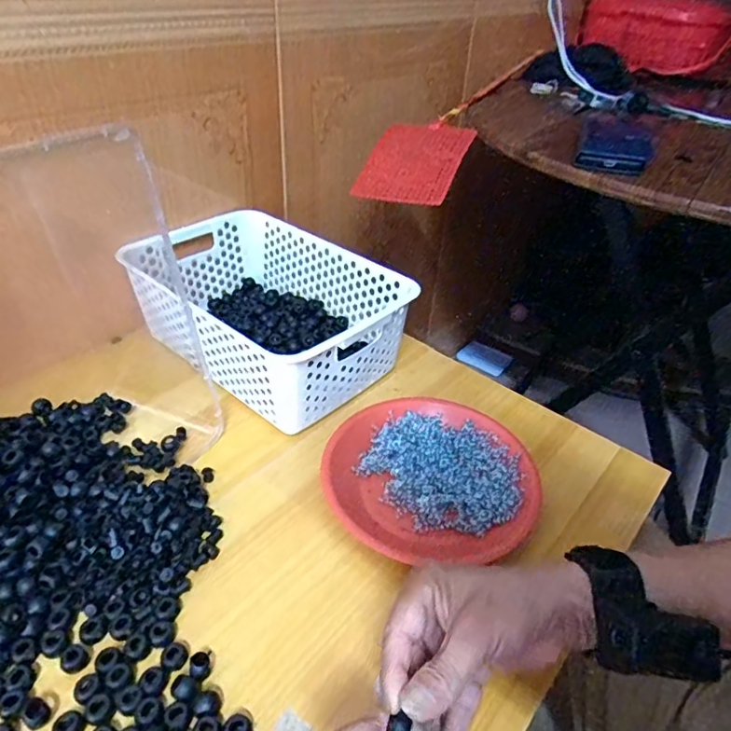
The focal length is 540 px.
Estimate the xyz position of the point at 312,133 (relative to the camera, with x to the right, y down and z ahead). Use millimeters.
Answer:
(-76, -336, 783)

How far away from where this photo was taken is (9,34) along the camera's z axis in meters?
0.47

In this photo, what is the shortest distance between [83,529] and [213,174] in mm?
472

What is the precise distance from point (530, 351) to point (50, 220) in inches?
47.60

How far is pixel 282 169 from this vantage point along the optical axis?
2.474ft

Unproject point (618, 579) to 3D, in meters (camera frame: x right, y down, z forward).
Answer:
(0.158, 0.134, 0.338)

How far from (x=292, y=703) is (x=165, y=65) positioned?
61.2cm

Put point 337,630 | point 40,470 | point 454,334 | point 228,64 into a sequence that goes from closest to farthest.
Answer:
point 337,630 → point 40,470 → point 228,64 → point 454,334

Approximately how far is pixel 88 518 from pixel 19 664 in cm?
10.8

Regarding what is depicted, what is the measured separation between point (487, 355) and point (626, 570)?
48.19 inches

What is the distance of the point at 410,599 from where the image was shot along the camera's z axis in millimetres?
332

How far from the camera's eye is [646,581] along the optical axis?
34.2 centimetres

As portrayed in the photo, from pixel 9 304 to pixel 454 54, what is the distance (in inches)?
29.83

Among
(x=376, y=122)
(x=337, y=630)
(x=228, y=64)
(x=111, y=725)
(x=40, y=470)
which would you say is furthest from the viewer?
(x=376, y=122)

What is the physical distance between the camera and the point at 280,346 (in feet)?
2.12

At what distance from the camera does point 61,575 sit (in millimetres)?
409

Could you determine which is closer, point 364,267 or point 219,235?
point 364,267

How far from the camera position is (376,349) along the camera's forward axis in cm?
58.6

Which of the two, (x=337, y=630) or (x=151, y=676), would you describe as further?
(x=337, y=630)

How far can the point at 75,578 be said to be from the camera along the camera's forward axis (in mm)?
409

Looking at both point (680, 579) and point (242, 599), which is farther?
point (242, 599)

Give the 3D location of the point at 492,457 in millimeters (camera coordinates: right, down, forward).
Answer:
(124, 89, 525)

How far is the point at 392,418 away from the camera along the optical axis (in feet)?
1.83
